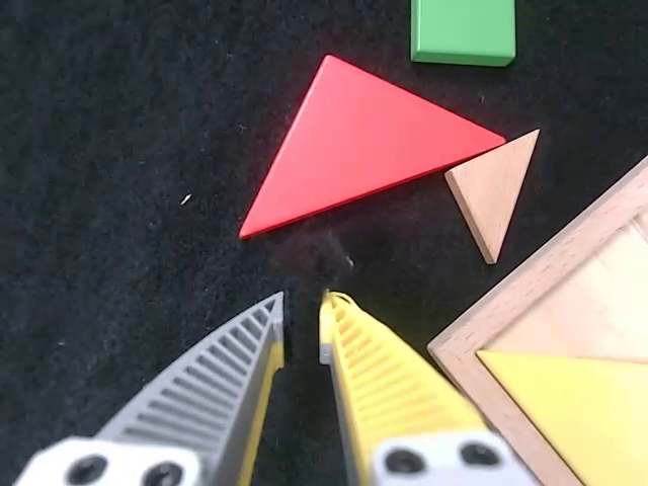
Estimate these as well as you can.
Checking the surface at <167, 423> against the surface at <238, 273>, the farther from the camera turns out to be the surface at <238, 273>.
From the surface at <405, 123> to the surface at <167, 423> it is 111 mm.
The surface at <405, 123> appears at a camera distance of 149 mm.
